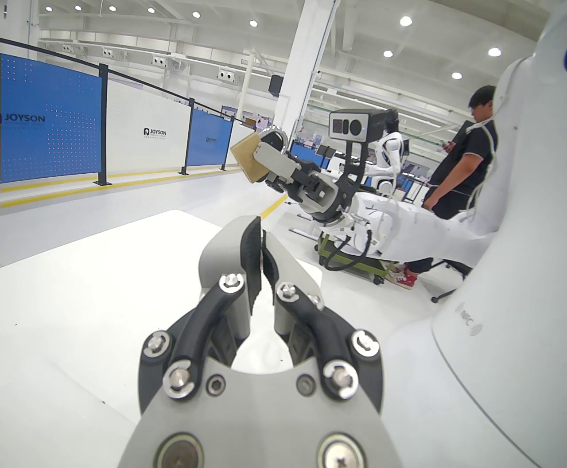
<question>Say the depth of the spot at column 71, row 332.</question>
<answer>About 0.31 meters</answer>
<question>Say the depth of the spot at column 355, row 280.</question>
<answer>About 2.06 meters</answer>
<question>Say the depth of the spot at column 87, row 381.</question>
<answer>About 0.26 meters</answer>
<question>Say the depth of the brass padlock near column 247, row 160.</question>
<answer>About 0.23 meters</answer>
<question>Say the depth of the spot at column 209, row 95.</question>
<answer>About 6.18 meters</answer>
